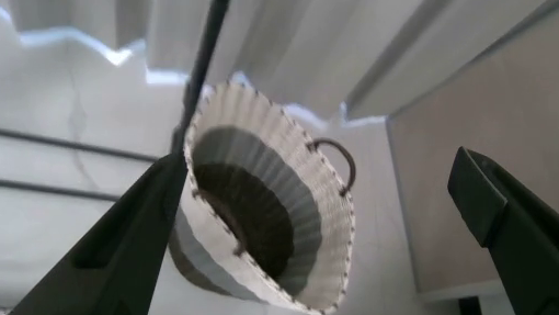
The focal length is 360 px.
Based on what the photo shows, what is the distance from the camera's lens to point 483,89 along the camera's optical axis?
1.223 m

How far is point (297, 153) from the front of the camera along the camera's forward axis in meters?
0.875

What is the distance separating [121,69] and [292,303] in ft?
3.109

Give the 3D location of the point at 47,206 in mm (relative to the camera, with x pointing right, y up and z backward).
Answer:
(-616, -132, -952)

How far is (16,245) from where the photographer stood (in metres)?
0.891

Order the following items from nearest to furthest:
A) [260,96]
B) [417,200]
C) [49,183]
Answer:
[260,96] < [49,183] < [417,200]

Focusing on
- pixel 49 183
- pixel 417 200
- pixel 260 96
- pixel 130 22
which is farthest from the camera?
pixel 417 200

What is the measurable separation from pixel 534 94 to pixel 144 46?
4.235 ft

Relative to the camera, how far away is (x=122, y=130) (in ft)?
3.659

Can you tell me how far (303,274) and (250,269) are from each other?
10.20 inches

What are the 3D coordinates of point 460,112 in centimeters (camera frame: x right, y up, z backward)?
(67.3, 16.6, -128.4)

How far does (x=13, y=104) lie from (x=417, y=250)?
4.638 ft

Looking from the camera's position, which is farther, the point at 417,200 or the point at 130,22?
the point at 417,200

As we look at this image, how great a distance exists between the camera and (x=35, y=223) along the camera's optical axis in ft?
3.039

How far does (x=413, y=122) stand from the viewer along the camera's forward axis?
1475 millimetres

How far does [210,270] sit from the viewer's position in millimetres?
805

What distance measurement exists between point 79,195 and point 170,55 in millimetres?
553

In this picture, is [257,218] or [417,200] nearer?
[257,218]

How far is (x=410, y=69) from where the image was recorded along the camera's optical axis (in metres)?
1.291

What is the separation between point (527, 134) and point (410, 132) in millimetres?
469

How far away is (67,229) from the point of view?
0.947 meters

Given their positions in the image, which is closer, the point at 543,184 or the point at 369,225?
the point at 543,184

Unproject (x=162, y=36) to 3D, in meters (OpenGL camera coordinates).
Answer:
(-0.380, 0.394, -1.181)
